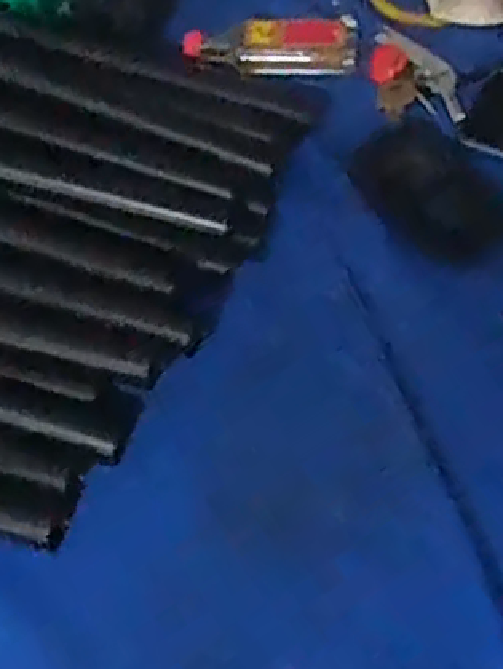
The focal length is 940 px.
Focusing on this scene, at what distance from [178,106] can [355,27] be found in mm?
152

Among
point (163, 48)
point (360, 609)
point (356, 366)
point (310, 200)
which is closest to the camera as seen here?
point (360, 609)

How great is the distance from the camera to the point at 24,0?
0.685 m

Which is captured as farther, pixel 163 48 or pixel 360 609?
pixel 163 48

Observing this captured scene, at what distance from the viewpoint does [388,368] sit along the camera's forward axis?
0.512m

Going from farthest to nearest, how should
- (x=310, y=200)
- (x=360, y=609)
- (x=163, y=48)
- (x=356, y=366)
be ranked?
1. (x=163, y=48)
2. (x=310, y=200)
3. (x=356, y=366)
4. (x=360, y=609)

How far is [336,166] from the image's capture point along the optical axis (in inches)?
23.75

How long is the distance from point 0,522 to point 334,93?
375 mm

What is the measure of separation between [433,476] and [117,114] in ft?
0.935

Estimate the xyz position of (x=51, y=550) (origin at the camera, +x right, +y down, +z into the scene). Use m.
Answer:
(-0.099, 0.107, 0.465)

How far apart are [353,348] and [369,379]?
2.4 cm

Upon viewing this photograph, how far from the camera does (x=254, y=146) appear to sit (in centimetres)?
59.5

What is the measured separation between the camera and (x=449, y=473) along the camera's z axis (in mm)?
476

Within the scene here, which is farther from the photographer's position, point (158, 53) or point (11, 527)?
point (158, 53)

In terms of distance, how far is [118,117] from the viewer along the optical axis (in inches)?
22.30

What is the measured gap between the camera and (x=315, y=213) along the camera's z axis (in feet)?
1.921

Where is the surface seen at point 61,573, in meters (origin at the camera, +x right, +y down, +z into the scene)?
(-0.094, 0.119, 0.463)

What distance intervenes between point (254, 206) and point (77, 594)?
244mm

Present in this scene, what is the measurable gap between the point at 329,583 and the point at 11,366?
0.207m

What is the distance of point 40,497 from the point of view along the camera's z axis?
0.476 metres

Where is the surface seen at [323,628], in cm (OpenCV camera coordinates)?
(3.5, 14.2, 45.7)

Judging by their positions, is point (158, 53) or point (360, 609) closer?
point (360, 609)

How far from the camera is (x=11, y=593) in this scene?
457mm
